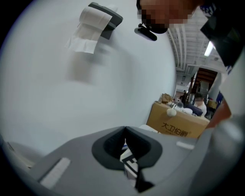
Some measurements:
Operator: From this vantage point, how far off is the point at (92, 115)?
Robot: 10.9 inches
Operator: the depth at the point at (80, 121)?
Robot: 9.4 inches
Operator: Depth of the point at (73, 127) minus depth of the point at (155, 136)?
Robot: 6.0 inches
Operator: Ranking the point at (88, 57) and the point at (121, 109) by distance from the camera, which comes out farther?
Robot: the point at (121, 109)
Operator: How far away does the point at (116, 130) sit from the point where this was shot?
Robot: 3.6 inches
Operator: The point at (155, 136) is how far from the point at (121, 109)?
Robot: 13.7 inches
